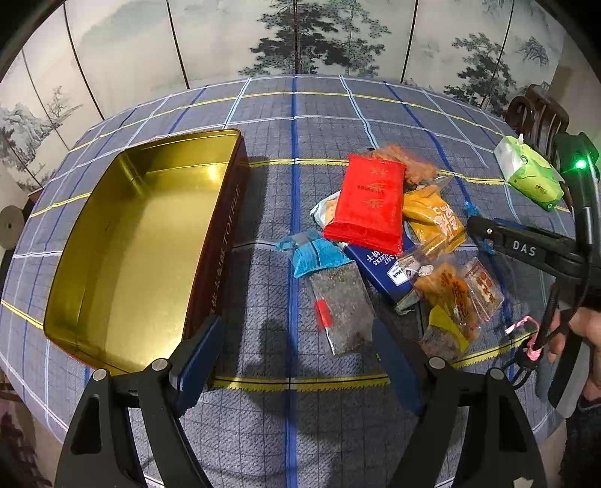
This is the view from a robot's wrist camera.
Q1. What's the z-distance of the red packet at <366, 205> from the camera in cm? Answer in a sentence.
A1. Measured from the camera, the red packet at <366, 205> is 17.8cm away.

Q2. How far is the empty gold-lined toffee tin at <124, 259> from me, looking through this camera in cm? Answer in a sentence.
A2. In camera coordinates, the empty gold-lined toffee tin at <124, 259> has a depth of 18.9cm.

Q3. Is the gap between the camera and the orange packet at <436, 222> smaller than 8cm? Yes or no?
A3. No

Q4. What depth would a depth sensor at the camera report for the navy cracker box at <387, 267> in cm? Answer in a sentence.
A4. Judging by eye, the navy cracker box at <387, 267> is 16.5cm from the camera.

